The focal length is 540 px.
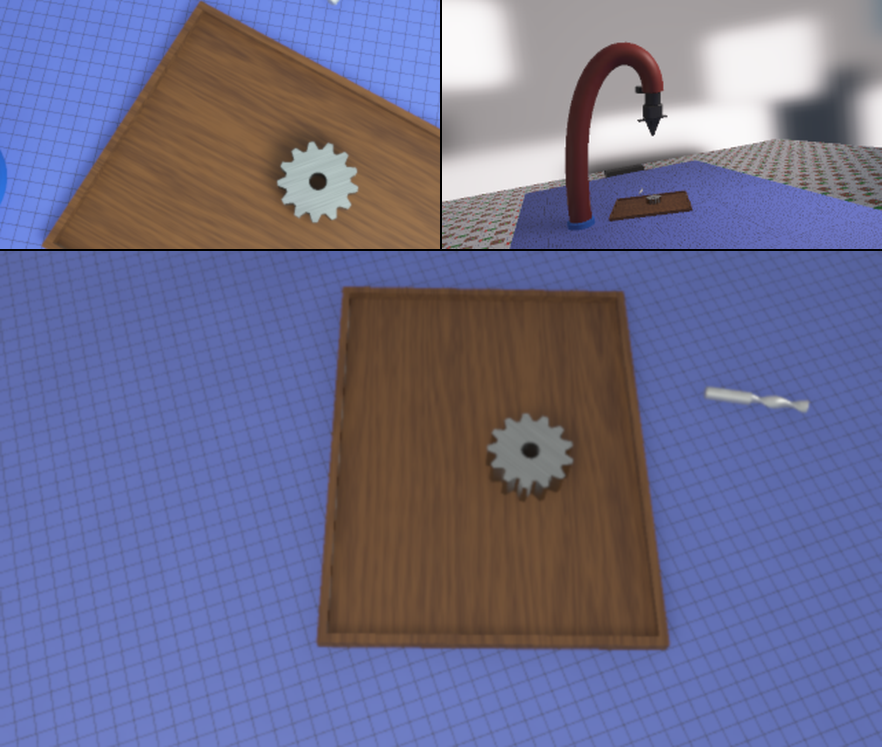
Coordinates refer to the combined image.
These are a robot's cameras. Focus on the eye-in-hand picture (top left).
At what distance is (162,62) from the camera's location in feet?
1.434

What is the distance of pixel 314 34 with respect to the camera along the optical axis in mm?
435

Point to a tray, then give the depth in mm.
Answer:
[231,230], 408 mm

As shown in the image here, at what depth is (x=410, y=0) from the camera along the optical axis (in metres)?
0.430

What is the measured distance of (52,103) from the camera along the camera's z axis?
454 millimetres

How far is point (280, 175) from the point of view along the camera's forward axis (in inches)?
16.20

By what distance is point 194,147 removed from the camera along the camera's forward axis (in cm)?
42.6

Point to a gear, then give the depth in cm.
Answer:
(321, 168), 38.7 cm
